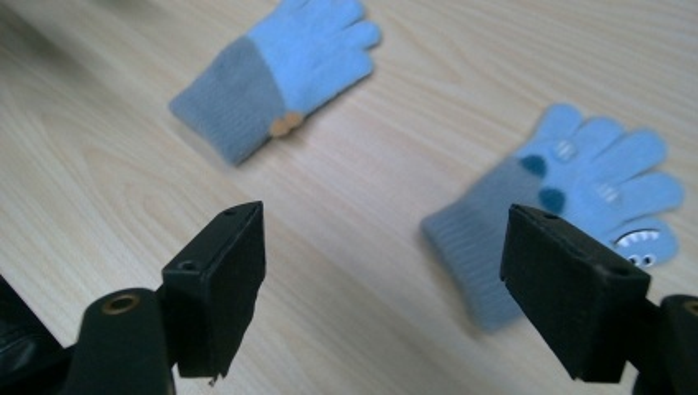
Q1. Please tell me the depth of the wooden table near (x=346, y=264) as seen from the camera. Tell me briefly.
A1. Approximately 17.2 centimeters.

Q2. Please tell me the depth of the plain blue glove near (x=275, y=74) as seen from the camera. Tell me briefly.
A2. Approximately 20.8 centimeters.

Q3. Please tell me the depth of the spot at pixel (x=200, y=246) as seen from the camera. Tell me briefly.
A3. Approximately 7.3 centimeters.

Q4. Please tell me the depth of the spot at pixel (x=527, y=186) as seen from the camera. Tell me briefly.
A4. Approximately 16.9 centimeters.

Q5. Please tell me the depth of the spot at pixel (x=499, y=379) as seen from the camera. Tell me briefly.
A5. Approximately 14.9 centimeters.

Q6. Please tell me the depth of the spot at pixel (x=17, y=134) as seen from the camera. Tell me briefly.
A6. Approximately 21.3 centimeters.

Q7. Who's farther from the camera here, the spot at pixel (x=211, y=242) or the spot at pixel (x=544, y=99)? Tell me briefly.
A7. Looks like the spot at pixel (x=544, y=99).

